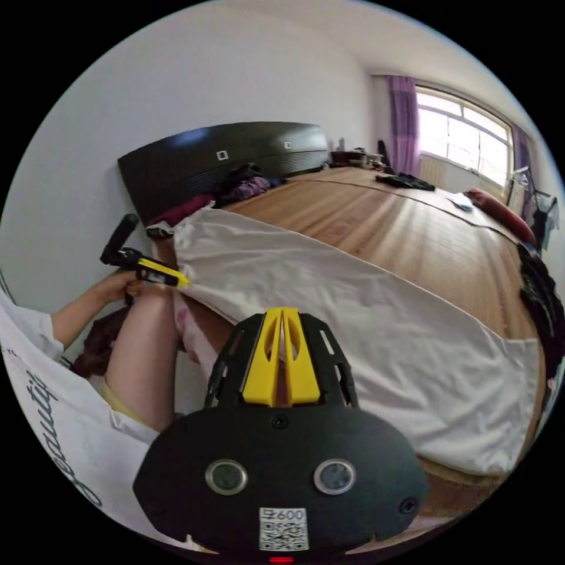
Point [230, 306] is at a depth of 55.6 cm.
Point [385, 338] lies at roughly 40.9 cm from the camera.
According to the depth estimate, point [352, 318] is 46.8 cm from the camera.
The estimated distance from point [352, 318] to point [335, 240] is 49.5 cm.
